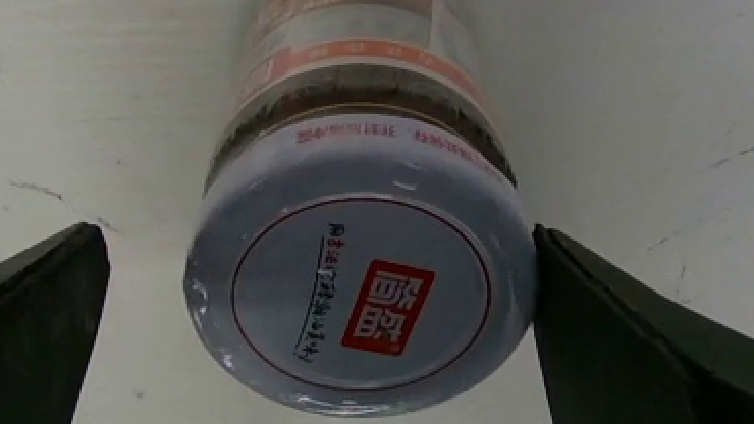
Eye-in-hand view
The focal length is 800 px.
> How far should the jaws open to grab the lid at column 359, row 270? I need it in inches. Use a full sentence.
The real width of the lid at column 359, row 270 is roughly 2.3 in.
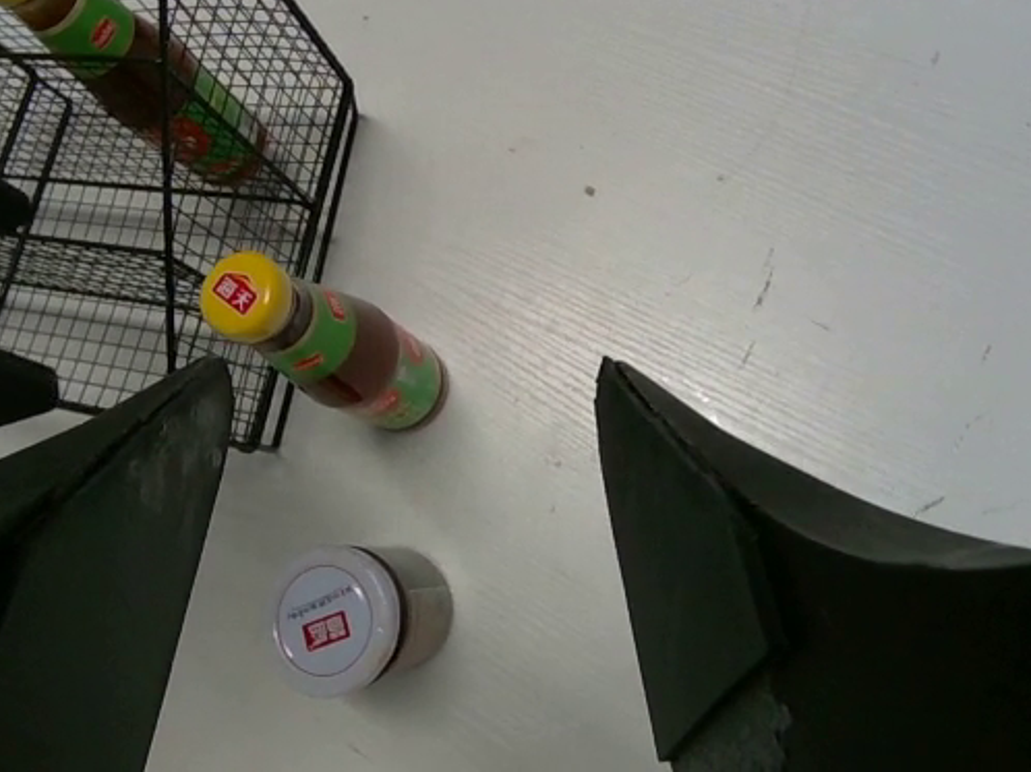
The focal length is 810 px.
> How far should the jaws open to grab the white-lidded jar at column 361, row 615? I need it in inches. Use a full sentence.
The real width of the white-lidded jar at column 361, row 615 is roughly 2.2 in.
